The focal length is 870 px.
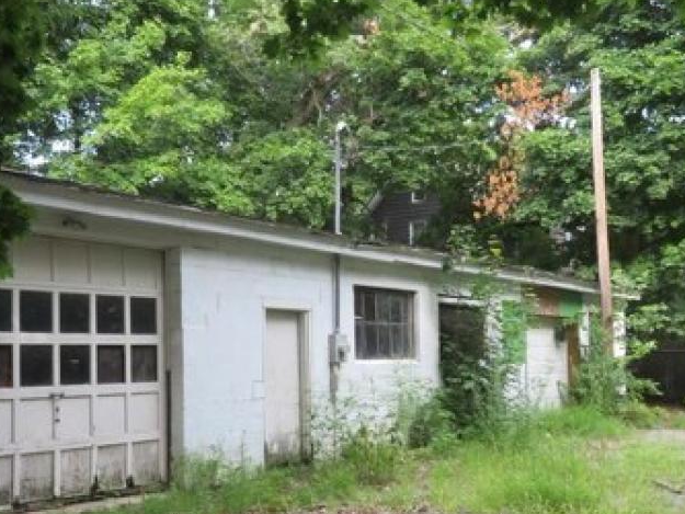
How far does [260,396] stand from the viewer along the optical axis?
1032 cm

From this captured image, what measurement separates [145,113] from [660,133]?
39.5ft

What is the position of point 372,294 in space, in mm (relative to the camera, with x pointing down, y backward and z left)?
(568, -12961, -427)

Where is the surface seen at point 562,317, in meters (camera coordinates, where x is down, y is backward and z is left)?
(1.30, -18.63, -4.61)

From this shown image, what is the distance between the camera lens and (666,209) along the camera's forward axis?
22.2m

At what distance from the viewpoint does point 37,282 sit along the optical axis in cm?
811

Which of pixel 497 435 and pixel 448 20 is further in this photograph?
pixel 497 435

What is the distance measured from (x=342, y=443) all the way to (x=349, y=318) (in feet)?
5.92

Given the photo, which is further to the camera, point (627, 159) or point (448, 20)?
point (627, 159)

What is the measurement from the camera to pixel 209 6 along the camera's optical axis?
24.3 meters

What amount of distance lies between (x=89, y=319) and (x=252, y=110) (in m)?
16.1

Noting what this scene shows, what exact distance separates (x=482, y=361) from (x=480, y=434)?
4.49ft

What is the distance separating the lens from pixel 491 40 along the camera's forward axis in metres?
8.04

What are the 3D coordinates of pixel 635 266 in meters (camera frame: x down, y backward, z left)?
(0.29, -21.76, -7.08)

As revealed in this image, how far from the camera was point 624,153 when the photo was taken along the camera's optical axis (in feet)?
70.5

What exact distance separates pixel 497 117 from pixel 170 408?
1617 cm

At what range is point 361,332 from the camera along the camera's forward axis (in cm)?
1259

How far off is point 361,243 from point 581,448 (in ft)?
13.9

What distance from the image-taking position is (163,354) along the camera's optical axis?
9.38 meters

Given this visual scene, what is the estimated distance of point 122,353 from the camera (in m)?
8.96

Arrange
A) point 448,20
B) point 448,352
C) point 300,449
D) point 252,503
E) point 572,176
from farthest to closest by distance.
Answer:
point 572,176 > point 448,352 > point 300,449 > point 252,503 > point 448,20

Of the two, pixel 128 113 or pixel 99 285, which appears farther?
pixel 128 113

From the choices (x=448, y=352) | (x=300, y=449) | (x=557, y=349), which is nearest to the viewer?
(x=300, y=449)
